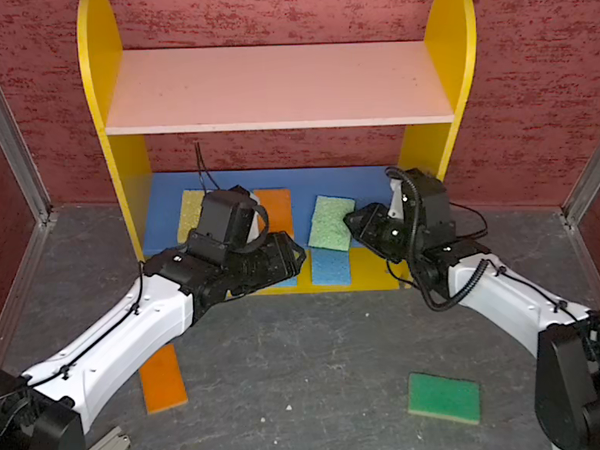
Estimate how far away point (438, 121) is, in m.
0.791
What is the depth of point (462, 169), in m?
1.188
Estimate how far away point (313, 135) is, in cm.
111.2
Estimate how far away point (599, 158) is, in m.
1.142
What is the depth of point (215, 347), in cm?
101.3
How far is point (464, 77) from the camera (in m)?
0.746
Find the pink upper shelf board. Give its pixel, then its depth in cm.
(308, 85), 83.4 cm
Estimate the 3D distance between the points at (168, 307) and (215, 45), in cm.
57.4
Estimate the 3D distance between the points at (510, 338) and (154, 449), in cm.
57.4
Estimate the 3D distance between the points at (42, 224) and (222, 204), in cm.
76.8
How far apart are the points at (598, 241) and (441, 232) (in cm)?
63.7
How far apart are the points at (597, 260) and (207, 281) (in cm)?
96.3
